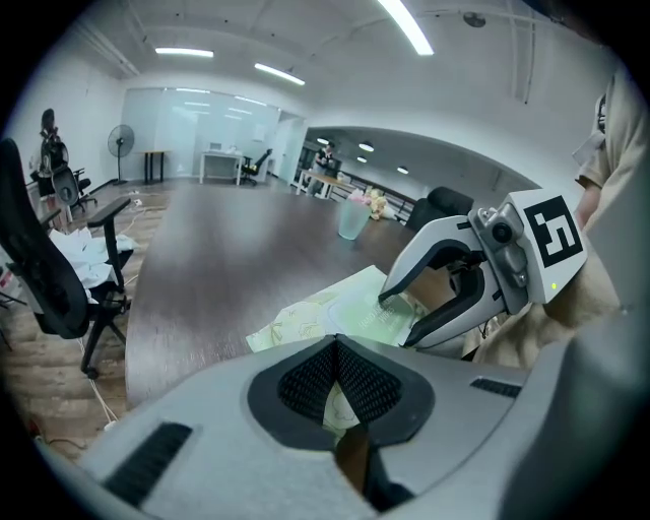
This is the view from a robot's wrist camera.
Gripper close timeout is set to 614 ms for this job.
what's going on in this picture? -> A wrist or hand-held camera looks over a dark table in an office, where a white gripper with black fingers is over a pale green cloth-like item near a greenish cup.
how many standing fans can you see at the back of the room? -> There is one standing fan.
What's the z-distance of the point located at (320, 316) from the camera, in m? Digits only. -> 0.121
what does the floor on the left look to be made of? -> wood or wood-look planks
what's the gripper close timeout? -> The gripper close timeout is 614 ms.
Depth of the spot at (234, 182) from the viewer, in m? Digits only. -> 3.515
